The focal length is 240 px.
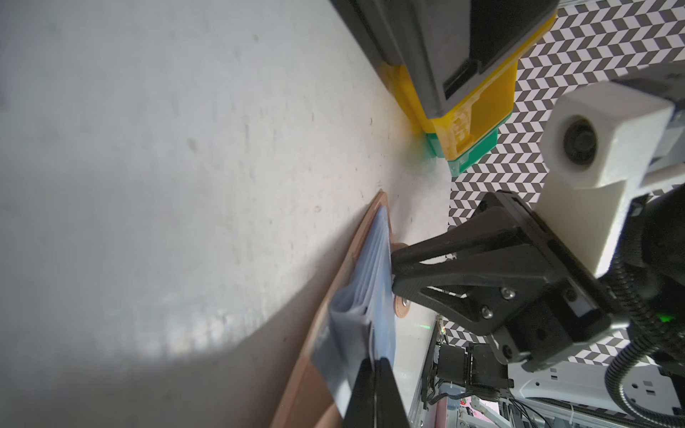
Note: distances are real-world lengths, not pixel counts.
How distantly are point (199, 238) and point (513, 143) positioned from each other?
2.650ft

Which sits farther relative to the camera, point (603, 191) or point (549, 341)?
point (549, 341)

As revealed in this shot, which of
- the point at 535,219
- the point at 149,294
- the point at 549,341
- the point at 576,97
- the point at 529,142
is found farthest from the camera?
the point at 529,142

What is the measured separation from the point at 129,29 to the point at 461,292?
0.181m

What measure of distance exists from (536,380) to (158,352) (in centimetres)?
50.5

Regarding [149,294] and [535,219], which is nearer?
[149,294]

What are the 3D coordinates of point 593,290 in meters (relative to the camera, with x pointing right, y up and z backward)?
(0.125, -0.032, -0.128)

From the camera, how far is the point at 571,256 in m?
0.136

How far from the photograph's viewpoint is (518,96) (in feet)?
2.096

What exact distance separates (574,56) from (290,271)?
2.771 feet

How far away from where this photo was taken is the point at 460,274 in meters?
0.132

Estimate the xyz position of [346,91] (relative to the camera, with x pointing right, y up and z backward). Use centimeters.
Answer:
(-0.4, 4.3, -8.2)

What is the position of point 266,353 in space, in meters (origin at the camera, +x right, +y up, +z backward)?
(-0.022, -0.029, -0.058)

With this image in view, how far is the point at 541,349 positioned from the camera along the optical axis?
0.463ft

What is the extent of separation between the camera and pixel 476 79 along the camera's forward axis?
114mm

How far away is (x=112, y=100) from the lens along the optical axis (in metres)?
0.031

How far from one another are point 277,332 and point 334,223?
3.5cm

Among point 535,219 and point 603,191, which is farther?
point 535,219

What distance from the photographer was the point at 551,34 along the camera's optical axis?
58.5 centimetres

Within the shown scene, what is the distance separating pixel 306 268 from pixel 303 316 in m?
0.014

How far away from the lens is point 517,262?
0.131m

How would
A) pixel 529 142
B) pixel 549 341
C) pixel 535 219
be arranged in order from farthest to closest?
pixel 529 142, pixel 535 219, pixel 549 341

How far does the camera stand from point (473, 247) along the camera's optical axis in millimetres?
148
